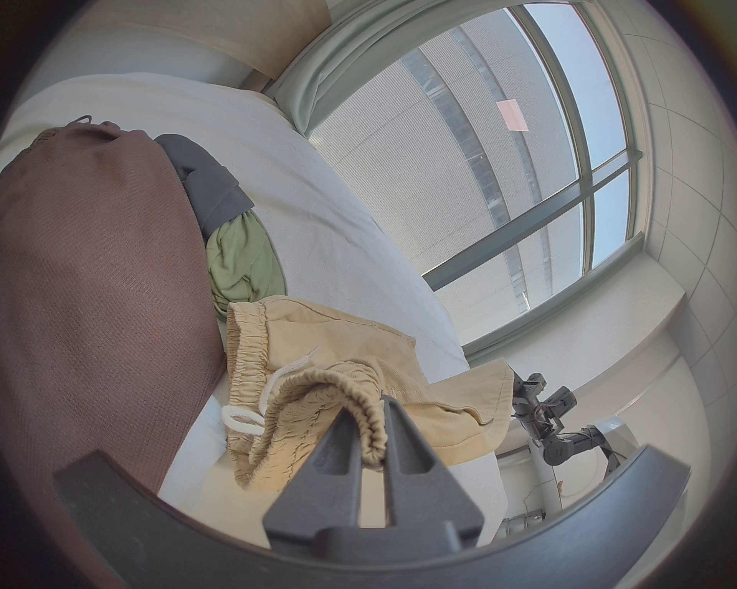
the spot at column 309, row 324 range from camera - 9.2 inches
the spot at column 399, row 131 range from camera - 35.3 inches
the spot at column 271, row 283 range from camera - 8.3 inches
the spot at column 452, row 270 range from camera - 56.4 inches
the spot at column 520, row 196 range from camera - 44.7 inches
